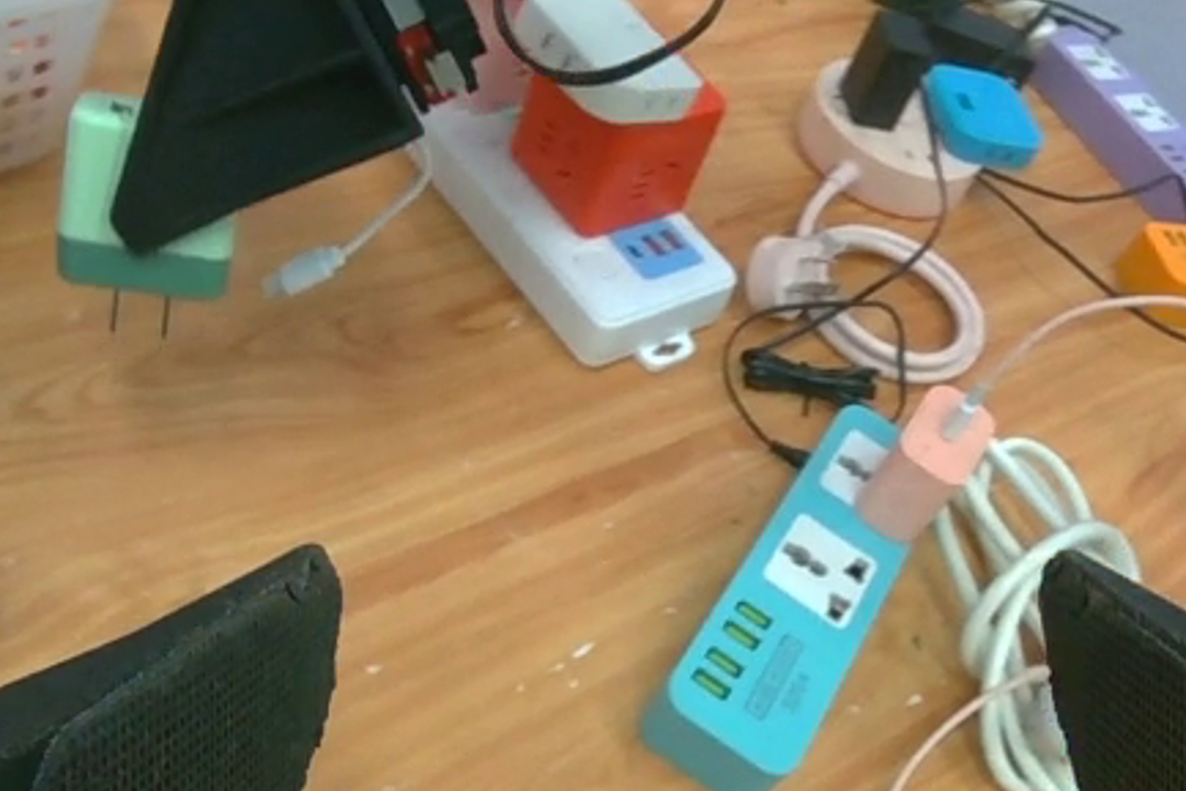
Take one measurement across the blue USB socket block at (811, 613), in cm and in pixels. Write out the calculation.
Physical span ~ 4.6 cm
Edge pixels: (744, 570), (859, 644)
Span in pixels = sqrt((859 - 744)**2 + (644 - 570)**2) = 137 px
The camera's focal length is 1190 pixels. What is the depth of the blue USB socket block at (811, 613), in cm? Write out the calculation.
Depth = focal length * physical span / span in pixels = 1190 * 4.6 / 137 = 40.0 cm
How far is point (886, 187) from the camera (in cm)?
61.6
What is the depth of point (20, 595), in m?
0.355
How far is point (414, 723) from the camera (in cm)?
37.0
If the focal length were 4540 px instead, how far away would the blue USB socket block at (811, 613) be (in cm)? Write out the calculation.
Depth = focal length * physical span / span in pixels = 4540 * 4.6 / 137 = 152.4 cm
